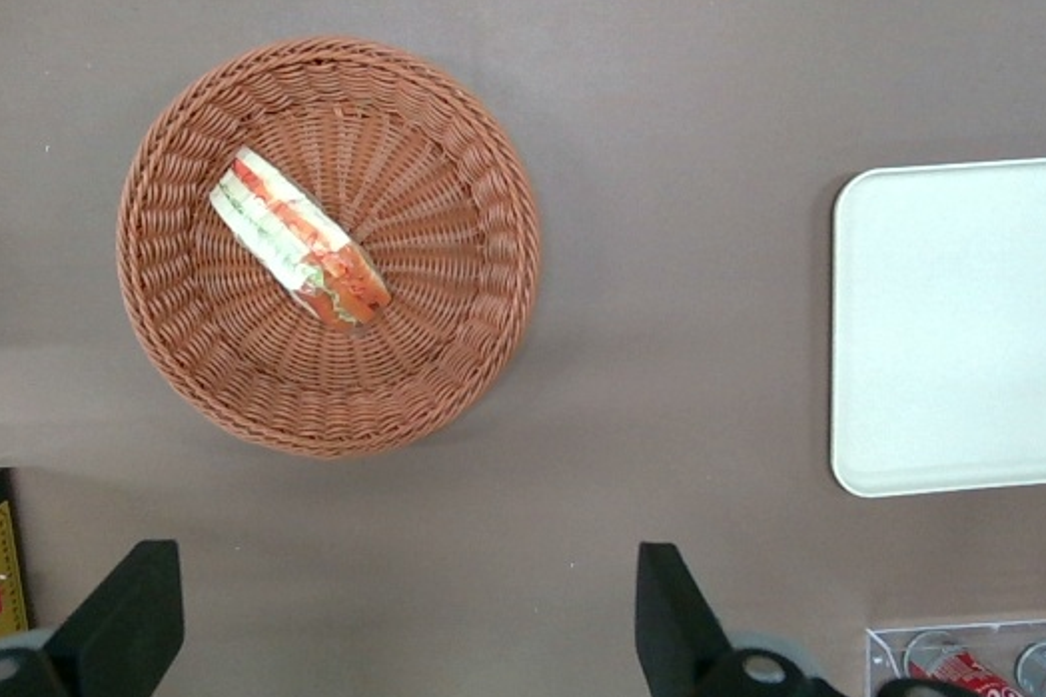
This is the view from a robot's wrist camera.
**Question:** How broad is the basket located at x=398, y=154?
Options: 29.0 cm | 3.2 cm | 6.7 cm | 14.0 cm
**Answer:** 29.0 cm

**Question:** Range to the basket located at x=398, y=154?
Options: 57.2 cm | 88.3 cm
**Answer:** 57.2 cm

